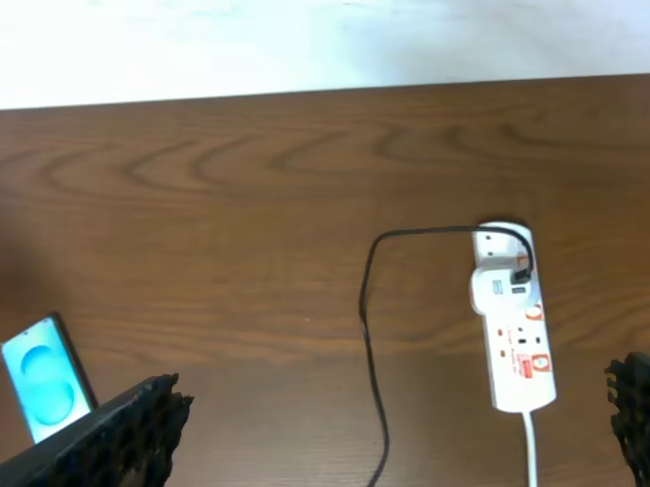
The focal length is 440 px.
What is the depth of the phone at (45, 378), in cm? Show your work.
Actual span ≈ 7.5 cm
Endpoints: (15, 391), (79, 364)
Span in pixels = sqrt((79 - 15)^2 + (391 - 364)^2) = 69 px
Depth = focal length * actual span / span in pixels = 440 * 7.5 / 69 = 47.8 cm
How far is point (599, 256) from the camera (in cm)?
52.0
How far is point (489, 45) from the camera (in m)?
0.53
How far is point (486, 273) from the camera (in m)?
0.46
